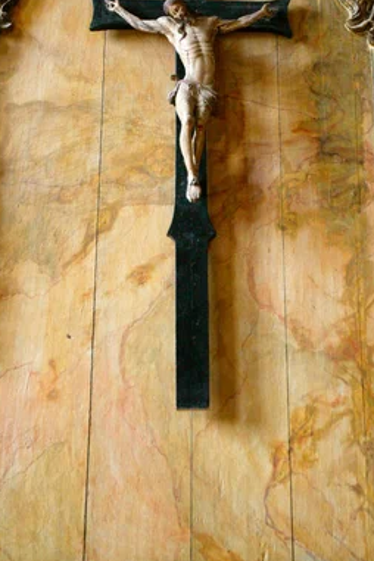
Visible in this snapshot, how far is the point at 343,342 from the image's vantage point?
2873mm

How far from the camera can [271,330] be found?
9.42 feet

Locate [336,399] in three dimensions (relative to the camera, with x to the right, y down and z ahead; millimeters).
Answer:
(499, 397, 2833)

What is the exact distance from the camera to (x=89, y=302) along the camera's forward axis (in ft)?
9.39

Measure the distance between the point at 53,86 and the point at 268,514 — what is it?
1.66 meters

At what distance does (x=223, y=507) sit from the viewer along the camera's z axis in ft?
8.98

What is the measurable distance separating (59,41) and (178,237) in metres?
0.89

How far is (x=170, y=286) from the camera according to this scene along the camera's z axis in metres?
2.89

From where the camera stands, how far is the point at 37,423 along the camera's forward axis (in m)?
2.77

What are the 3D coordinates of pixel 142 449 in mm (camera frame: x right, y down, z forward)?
(-146, 548, 2764)

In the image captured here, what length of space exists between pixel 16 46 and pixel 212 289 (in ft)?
3.80

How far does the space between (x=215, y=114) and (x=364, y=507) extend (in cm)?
144

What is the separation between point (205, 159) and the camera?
2.95 metres

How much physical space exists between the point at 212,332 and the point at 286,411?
1.17 feet

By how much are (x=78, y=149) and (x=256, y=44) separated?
0.78m

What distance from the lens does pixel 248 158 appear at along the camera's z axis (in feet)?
9.85

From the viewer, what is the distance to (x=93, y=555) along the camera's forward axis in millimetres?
2689

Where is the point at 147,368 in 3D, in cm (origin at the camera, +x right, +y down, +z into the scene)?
(-13, 29, 282)
